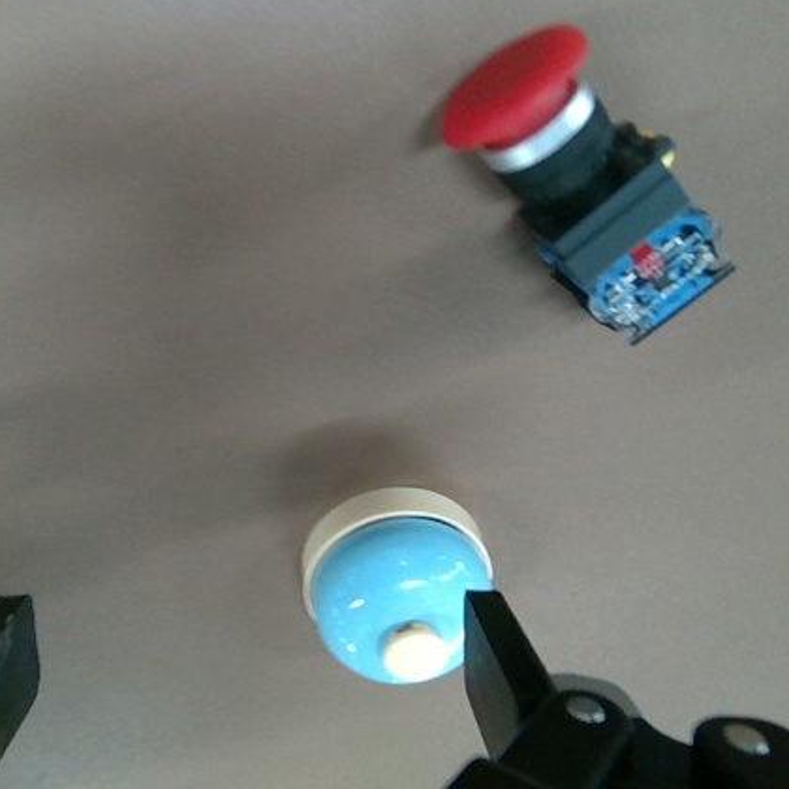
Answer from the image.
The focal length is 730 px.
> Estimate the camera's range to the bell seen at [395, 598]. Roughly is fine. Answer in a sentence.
The bell seen at [395, 598] appears at a camera distance of 22 centimeters.
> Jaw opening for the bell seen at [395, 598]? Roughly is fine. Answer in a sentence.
The width of the bell seen at [395, 598] is 6 centimeters.
